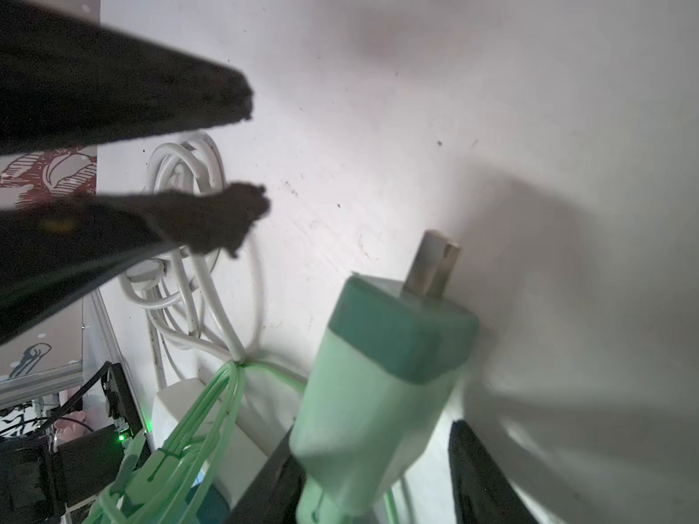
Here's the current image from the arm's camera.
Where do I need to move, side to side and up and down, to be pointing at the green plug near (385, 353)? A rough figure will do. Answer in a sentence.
Translate 0.00 meters to the right and 0.04 meters up.
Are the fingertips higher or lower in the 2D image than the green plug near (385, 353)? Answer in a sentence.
The fingertips are lower in the 2D image.
